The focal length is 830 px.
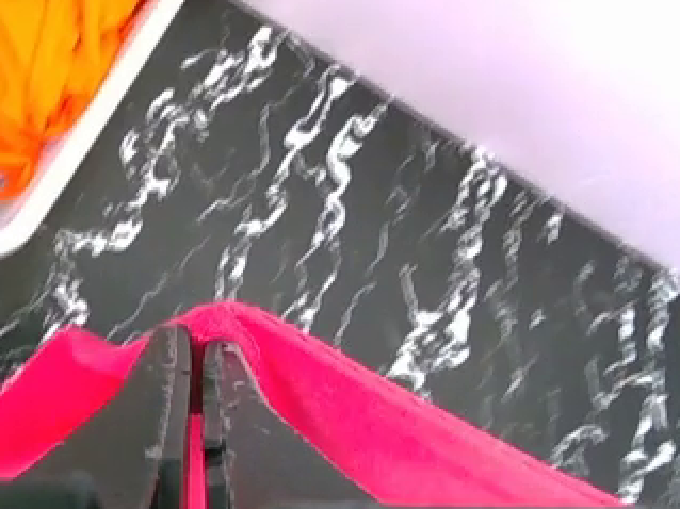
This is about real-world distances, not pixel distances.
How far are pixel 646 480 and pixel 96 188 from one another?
0.518 m

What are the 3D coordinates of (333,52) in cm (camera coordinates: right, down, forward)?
(-0.7, -18.2, 75.4)

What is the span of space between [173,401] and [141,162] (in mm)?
547

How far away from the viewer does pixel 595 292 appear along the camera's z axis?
0.803 m

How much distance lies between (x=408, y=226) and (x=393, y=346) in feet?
0.365

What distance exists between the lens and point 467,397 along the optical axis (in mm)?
690

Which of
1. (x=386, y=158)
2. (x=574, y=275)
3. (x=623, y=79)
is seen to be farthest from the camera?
(x=574, y=275)

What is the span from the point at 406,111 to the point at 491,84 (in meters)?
0.084

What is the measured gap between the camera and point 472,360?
2.318 feet

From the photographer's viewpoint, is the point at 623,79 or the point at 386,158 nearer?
the point at 623,79

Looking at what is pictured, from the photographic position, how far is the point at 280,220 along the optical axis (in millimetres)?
669

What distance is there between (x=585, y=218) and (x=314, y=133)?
287 millimetres

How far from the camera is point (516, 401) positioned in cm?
71.3

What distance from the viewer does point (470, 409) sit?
0.687 meters

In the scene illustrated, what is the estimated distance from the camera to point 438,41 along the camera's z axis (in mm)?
709

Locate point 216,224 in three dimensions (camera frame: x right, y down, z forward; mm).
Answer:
(-97, -23, 639)

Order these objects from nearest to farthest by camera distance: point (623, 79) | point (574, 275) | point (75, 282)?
point (75, 282) < point (623, 79) < point (574, 275)

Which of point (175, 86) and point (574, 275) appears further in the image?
point (574, 275)

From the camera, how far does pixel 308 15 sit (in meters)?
0.727

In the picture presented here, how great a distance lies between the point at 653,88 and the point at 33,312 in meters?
0.502

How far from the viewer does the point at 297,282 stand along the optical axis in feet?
2.149

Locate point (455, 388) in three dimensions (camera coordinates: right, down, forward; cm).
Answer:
(9.0, 10.7, 68.8)

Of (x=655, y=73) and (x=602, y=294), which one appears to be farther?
(x=602, y=294)
